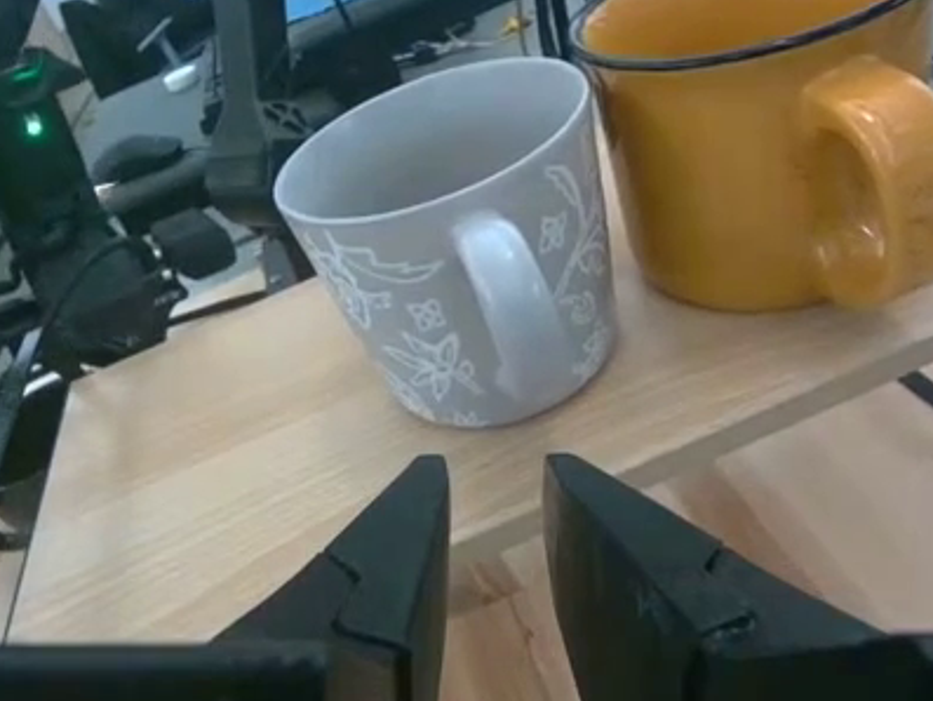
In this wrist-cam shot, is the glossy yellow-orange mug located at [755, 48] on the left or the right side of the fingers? right
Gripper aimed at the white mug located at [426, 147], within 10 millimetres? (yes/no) no
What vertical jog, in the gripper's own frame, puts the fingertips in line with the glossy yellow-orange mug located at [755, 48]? up 60 millimetres
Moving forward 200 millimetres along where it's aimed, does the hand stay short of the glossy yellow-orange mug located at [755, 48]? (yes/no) no
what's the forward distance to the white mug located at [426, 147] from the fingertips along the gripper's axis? about 189 millimetres
